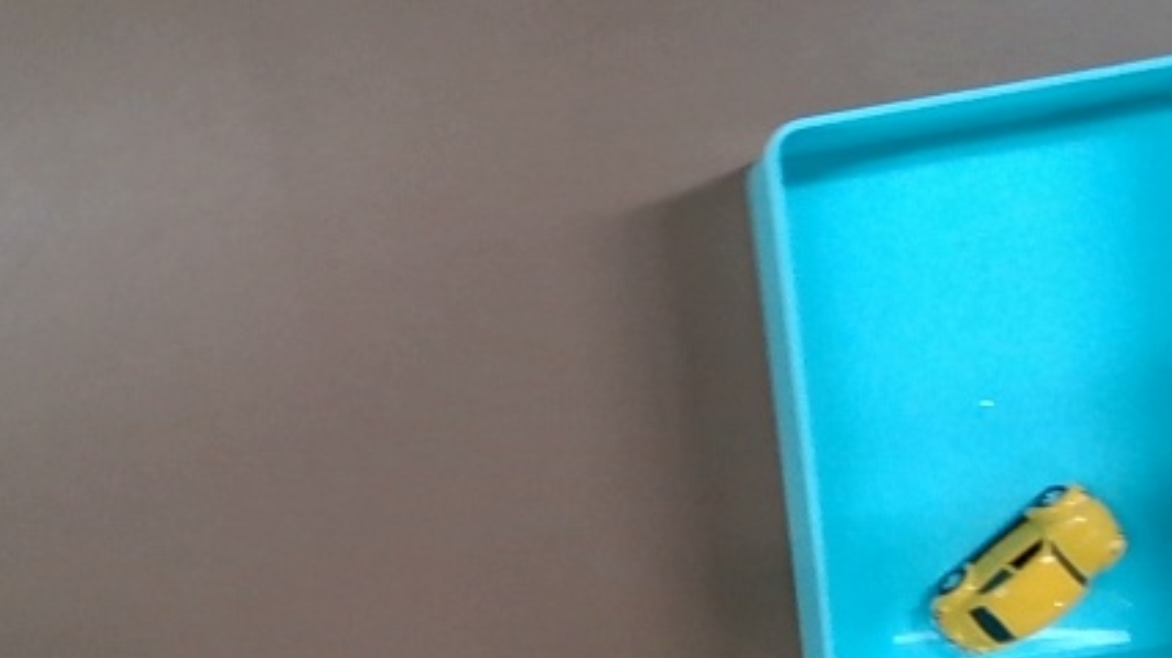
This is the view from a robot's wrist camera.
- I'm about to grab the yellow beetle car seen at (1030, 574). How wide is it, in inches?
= 2.0
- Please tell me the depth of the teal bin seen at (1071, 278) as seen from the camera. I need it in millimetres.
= 555
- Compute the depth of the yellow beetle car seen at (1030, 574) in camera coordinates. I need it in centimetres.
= 54.9
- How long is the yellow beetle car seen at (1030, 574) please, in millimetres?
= 106
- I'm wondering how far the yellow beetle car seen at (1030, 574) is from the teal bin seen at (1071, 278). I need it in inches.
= 6.2
